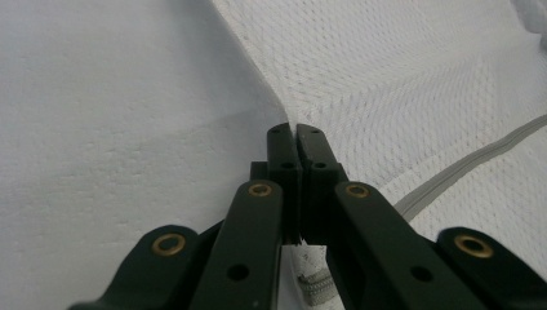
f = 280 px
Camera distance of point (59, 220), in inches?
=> 3.5 in
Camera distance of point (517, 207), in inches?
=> 7.9 in
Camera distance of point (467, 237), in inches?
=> 2.4 in
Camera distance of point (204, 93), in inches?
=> 4.8 in
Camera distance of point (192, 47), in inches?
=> 5.2 in
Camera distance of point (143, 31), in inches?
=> 4.8 in
